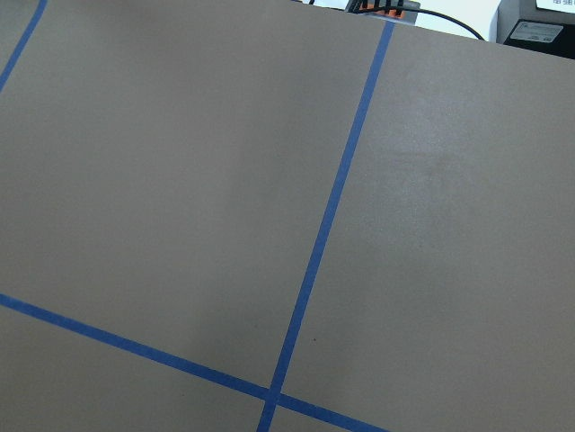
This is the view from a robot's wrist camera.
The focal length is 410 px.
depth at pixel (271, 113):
435 millimetres
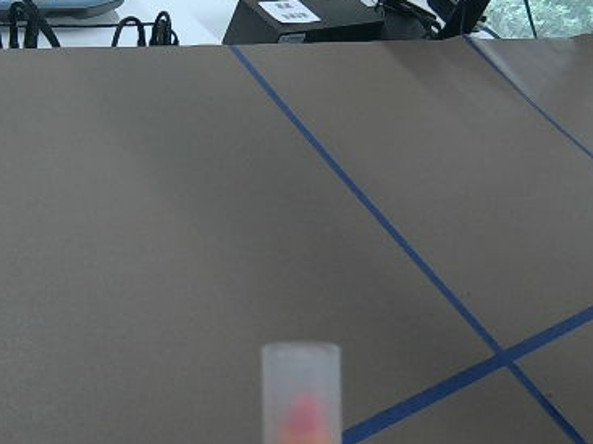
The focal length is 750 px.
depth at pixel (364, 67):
805 millimetres
